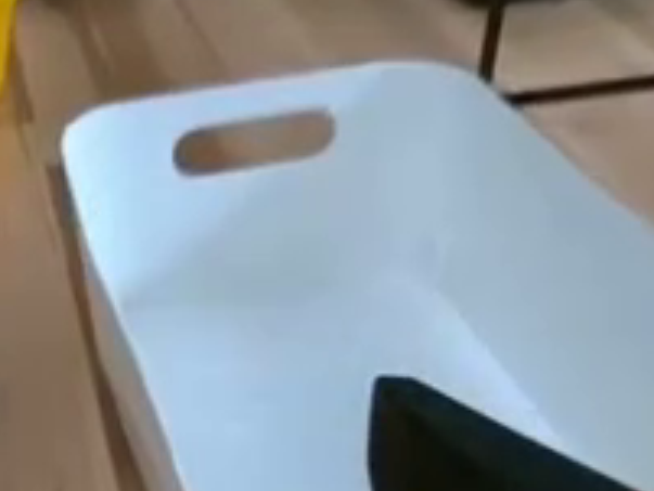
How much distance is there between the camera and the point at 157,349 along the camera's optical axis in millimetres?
353

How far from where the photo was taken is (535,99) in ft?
1.689

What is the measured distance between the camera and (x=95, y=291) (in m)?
0.303

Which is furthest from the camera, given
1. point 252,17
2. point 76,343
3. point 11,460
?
point 252,17

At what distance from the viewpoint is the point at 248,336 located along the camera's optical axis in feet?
1.188

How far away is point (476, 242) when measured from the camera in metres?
0.365

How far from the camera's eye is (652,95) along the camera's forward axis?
1.722 ft

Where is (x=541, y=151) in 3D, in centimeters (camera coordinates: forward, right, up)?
(32.5, 5.9, 2.7)

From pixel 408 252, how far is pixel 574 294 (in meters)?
0.081

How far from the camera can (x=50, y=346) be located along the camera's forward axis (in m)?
0.351

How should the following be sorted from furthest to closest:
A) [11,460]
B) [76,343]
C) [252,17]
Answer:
[252,17], [76,343], [11,460]

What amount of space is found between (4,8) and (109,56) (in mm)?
72

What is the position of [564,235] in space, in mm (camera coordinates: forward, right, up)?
(321, 65, 3)

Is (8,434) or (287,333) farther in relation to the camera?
(287,333)

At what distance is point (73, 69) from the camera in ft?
1.698

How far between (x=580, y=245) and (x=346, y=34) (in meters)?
0.277

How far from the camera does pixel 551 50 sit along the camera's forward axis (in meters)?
0.559

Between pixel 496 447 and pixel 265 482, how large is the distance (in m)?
0.228

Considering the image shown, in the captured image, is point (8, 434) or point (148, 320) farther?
point (148, 320)

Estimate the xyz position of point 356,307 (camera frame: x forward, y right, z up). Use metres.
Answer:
(0.379, 0.008, -0.022)

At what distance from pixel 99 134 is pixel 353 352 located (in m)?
0.112

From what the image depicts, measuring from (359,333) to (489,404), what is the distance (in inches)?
1.91

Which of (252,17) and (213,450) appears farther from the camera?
(252,17)
